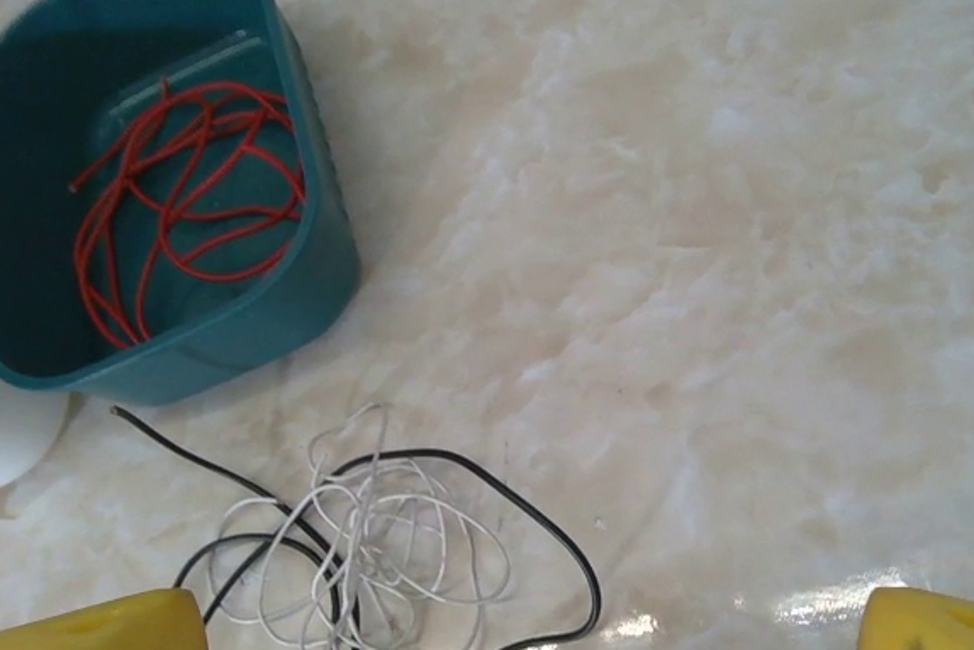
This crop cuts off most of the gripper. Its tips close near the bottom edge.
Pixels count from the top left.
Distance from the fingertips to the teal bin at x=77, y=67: 17.3 in.
